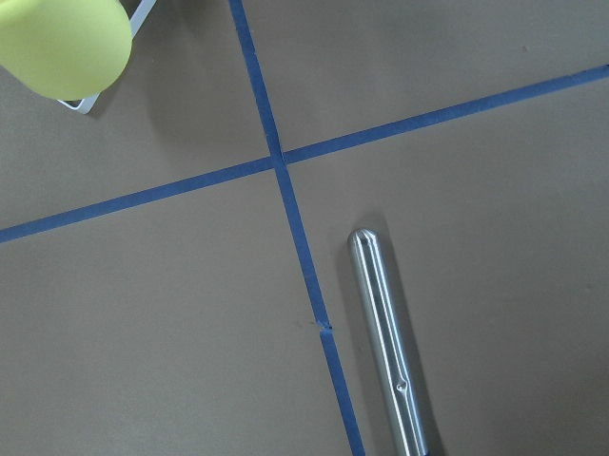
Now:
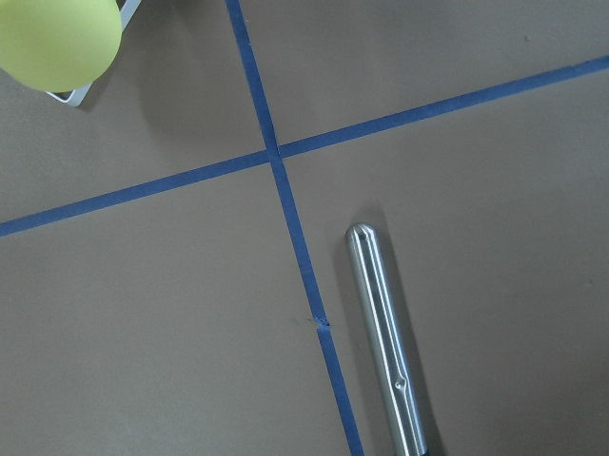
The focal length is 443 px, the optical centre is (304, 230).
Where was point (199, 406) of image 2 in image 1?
[203, 407]
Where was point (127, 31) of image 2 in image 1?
[136, 40]
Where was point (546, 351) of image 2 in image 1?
[545, 355]
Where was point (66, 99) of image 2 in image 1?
[76, 106]
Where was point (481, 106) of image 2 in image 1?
[480, 115]
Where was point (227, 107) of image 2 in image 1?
[233, 115]
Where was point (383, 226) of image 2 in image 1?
[384, 231]
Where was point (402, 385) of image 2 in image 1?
[403, 387]
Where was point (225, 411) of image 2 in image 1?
[229, 413]
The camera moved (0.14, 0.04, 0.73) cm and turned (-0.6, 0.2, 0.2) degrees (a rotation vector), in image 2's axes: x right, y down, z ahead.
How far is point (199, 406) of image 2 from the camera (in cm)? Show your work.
Same point in image 1: (203, 407)
Lens distortion: small
With the camera's turn undone = (203, 407) rotated by (0.6, -0.2, -0.2) degrees = (202, 402)
Parallax in y = 402 - 406 = -4 px, too small to triangulate
Estimated depth: about 34.5 cm
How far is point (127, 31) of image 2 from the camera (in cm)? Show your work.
Same point in image 1: (136, 40)
Lens distortion: small
With the camera's turn undone = (136, 40) rotated by (0.6, -0.2, -0.2) degrees = (133, 35)
Parallax in x = 133 - 127 = 6 px, too small to triangulate
Estimated depth: about 33.4 cm
